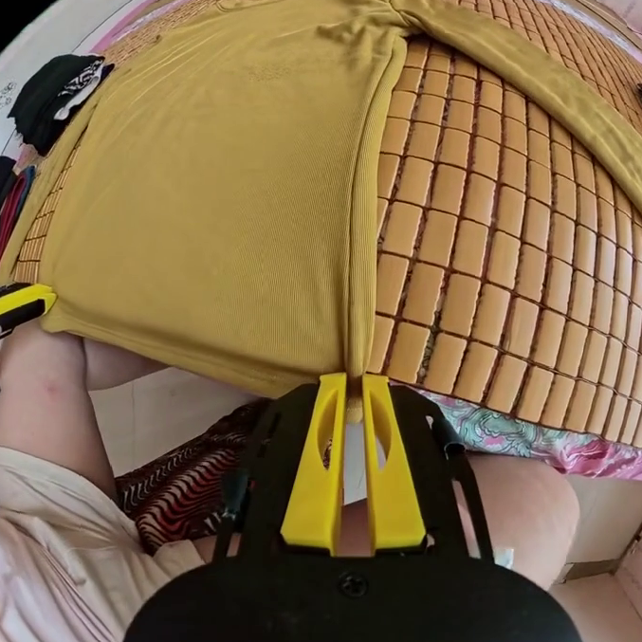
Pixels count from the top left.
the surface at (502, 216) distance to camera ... 0.164 m.
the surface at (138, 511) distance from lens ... 0.254 m.
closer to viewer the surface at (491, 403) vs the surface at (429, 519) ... The surface at (429, 519).
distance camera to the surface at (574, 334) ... 0.144 m.
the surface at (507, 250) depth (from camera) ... 0.161 m.
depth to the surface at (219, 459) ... 0.377 m.
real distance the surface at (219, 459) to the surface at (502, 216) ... 0.473 m.
